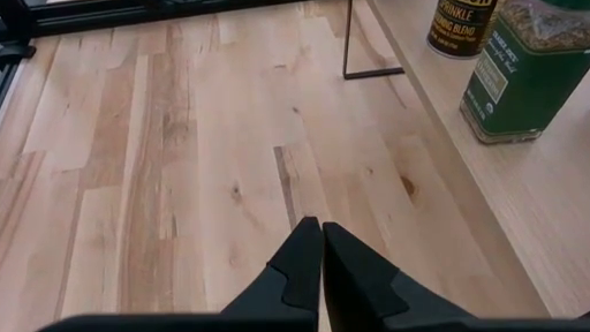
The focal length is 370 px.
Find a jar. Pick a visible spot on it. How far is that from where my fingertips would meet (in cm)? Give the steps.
Where the fingertips would meet: at (323, 236), depth: about 10.9 cm
Jar: at (554, 27), depth: about 18.4 cm
Forward = object depth - fingertip depth = 18.4 - 10.9 = 7.5 cm
Right of the fingertips: about 12.3 cm
Down from the fingertips: about -9.1 cm
Straight-line distance = sqrt(forward^2 + right^2 + down^2) = sqrt(7.5^2 + 12.3^2 + (-9.1)^2) = 17.0 cm
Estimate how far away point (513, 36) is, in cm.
20.1
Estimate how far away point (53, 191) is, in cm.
42.4
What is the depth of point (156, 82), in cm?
53.8
